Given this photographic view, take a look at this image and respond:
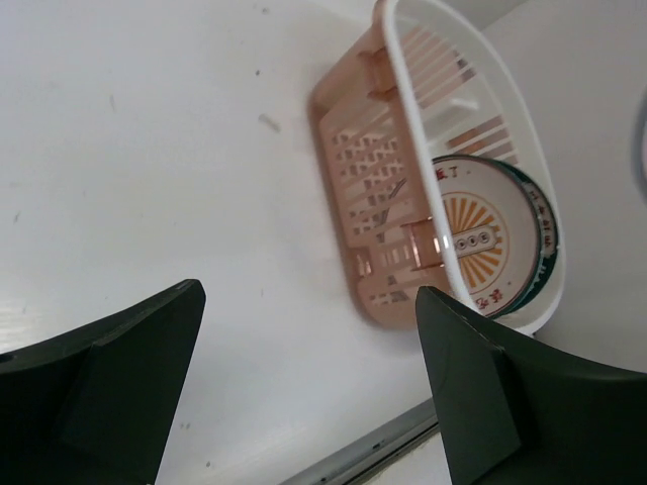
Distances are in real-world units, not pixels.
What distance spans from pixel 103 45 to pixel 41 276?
221mm

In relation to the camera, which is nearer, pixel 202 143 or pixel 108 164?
pixel 108 164

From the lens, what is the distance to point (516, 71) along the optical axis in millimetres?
860

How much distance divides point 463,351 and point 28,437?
0.090 meters

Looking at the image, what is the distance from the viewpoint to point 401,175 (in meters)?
0.391

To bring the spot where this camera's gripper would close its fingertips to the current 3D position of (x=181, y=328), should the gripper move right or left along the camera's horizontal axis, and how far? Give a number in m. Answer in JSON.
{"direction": "left", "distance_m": 0.040}

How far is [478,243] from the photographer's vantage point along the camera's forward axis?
0.452m

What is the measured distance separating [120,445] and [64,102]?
339mm

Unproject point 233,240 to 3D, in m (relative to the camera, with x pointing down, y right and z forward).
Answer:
(-0.005, -0.092, 0.405)

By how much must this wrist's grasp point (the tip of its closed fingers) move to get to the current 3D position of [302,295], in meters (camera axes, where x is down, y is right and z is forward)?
(0.039, -0.017, 0.296)

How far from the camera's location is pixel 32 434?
65mm

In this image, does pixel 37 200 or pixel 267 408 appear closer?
pixel 37 200

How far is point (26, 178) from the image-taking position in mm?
302

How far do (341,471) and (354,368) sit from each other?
10.9 cm

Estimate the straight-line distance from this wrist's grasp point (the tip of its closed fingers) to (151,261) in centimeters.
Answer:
24.6

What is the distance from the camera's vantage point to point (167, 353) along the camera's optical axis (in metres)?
0.118

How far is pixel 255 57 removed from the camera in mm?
485

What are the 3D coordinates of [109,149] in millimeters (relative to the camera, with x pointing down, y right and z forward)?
(-86, -188, 347)

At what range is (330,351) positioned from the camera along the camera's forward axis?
0.452 metres

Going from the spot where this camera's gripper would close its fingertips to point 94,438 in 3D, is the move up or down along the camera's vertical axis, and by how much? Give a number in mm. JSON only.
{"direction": "down", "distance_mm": 23}

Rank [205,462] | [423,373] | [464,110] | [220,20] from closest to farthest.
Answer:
1. [205,462]
2. [220,20]
3. [423,373]
4. [464,110]

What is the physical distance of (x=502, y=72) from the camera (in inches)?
22.32

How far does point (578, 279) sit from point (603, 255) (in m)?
0.066

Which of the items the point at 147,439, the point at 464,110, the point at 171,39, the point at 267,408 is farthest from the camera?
the point at 464,110

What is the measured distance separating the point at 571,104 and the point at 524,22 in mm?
214

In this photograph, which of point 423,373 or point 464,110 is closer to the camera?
point 423,373

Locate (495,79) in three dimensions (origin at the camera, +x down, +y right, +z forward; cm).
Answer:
(-24.4, 25.2, 57.6)
